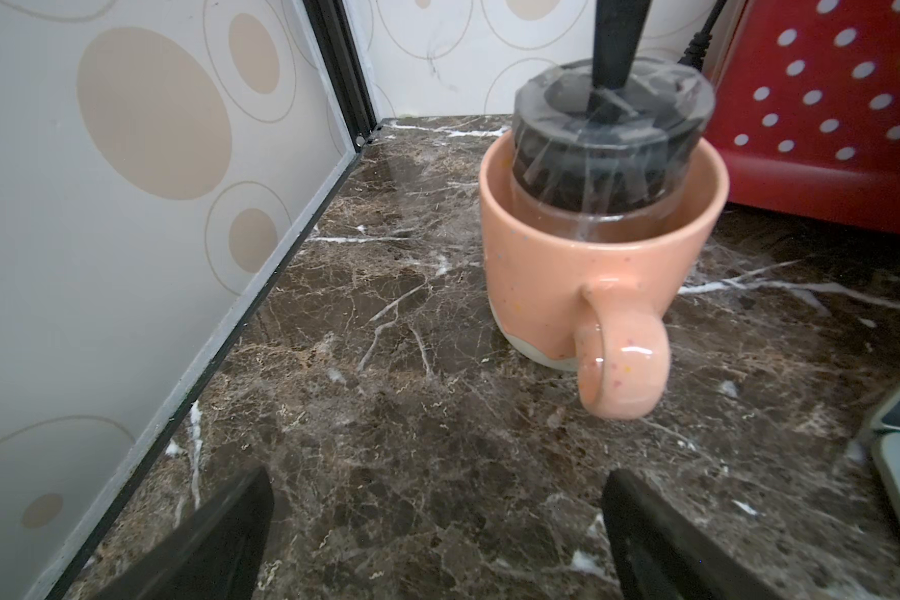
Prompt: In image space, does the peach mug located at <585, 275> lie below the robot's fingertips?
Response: no

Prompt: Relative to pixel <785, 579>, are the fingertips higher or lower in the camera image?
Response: higher

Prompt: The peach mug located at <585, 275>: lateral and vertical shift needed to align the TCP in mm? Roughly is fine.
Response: 50 mm to the right and 41 mm up

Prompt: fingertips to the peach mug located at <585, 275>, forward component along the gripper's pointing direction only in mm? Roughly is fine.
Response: 43 mm

